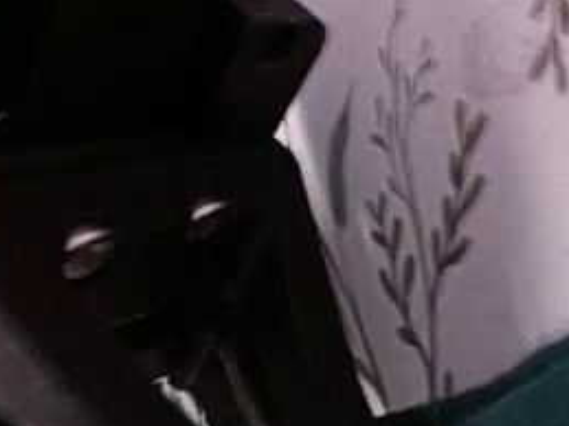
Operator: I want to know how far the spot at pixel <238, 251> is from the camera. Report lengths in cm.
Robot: 11.5 centimeters
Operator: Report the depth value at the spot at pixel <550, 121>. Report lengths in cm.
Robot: 9.0 centimeters
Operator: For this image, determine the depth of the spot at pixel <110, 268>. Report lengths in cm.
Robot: 9.9 centimeters
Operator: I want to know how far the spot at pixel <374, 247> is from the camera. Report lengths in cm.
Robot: 13.2 centimeters
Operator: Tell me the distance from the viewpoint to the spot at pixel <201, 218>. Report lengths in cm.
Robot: 10.8 centimeters
